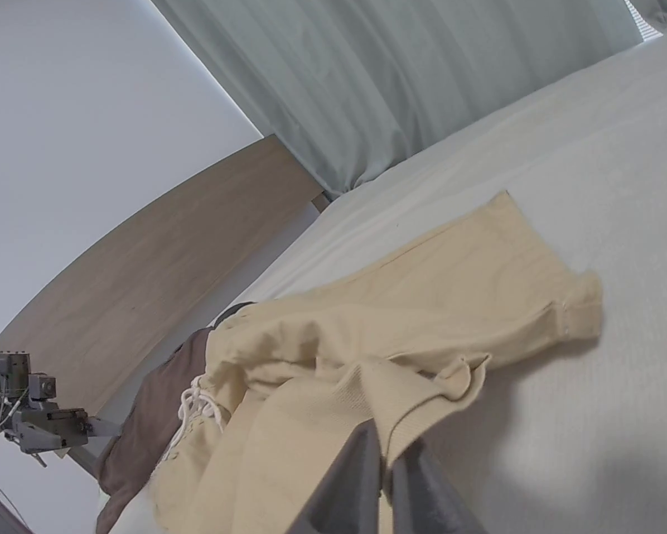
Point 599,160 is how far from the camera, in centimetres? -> I'd say 19.9 centimetres.
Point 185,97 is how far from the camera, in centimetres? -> I'd say 122.1 centimetres.
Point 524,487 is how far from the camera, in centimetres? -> I'd say 8.0 centimetres.
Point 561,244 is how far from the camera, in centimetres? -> I'd say 16.6 centimetres.
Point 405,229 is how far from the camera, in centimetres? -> I'd say 42.3 centimetres.
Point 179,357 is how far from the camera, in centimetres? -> I'd say 53.4 centimetres.
